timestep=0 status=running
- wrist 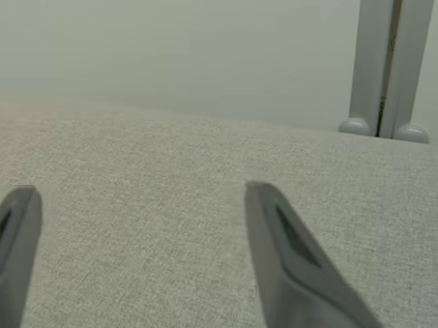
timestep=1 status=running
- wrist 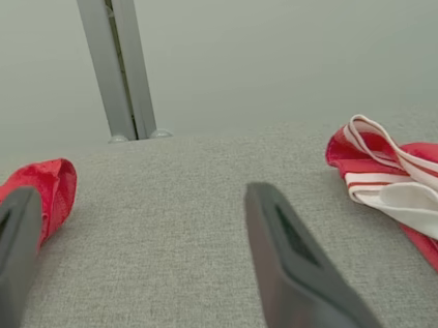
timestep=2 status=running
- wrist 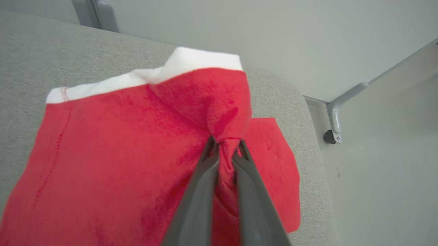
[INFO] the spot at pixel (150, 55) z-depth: 0.25 m
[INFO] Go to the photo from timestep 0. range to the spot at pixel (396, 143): 0.43 m
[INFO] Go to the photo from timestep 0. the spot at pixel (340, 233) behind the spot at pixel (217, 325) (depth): 0.06 m
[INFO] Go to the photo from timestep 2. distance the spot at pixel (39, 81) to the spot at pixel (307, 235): 0.37 m
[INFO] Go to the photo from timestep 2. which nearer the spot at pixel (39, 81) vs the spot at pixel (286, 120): The spot at pixel (39, 81)
